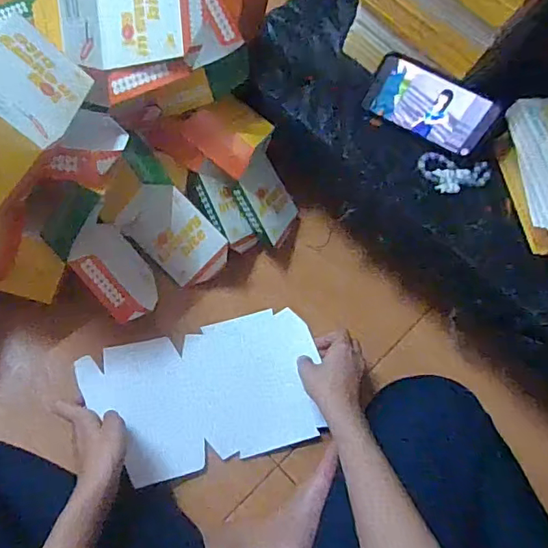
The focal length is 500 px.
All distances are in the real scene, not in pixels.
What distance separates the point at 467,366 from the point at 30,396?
0.59 metres

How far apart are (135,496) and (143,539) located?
0.157 feet

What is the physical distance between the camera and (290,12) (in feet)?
2.54

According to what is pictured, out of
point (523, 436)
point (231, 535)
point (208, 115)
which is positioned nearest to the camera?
point (231, 535)

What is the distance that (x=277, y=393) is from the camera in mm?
675

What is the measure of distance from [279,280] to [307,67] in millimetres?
304

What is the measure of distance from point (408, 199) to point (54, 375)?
1.758 feet

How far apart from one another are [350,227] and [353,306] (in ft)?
0.39

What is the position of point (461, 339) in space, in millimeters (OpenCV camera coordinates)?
(245, 89, 740)

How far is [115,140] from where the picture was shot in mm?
555

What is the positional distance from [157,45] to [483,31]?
0.37 meters

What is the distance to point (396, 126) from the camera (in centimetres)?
71.3

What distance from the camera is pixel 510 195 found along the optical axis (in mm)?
705

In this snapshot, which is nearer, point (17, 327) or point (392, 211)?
point (17, 327)

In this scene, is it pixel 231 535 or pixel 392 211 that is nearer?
pixel 231 535

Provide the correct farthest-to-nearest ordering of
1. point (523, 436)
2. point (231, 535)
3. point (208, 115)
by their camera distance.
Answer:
point (523, 436)
point (208, 115)
point (231, 535)

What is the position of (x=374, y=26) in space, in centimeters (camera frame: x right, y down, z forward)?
(12.6, -32.9, 70.4)

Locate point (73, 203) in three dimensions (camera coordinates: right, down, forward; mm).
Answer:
(-233, -81, 544)

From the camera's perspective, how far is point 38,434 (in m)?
0.59

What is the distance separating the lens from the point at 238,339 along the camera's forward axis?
69.5cm

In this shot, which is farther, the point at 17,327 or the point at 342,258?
the point at 342,258

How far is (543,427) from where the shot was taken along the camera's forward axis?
2.320 feet

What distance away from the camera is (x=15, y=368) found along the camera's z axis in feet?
1.99
